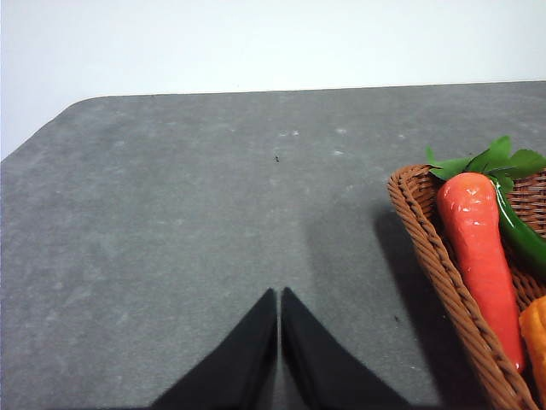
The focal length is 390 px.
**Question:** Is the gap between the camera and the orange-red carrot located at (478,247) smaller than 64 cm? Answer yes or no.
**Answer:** yes

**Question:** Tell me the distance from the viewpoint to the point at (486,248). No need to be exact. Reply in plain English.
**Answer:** About 25 cm from the camera.

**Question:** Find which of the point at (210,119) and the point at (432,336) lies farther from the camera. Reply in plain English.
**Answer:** Looks like the point at (210,119).

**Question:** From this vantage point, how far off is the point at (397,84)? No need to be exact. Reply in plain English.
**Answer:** Looks like 74 cm.

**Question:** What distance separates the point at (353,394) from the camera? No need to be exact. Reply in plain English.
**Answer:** Depth: 7 cm.

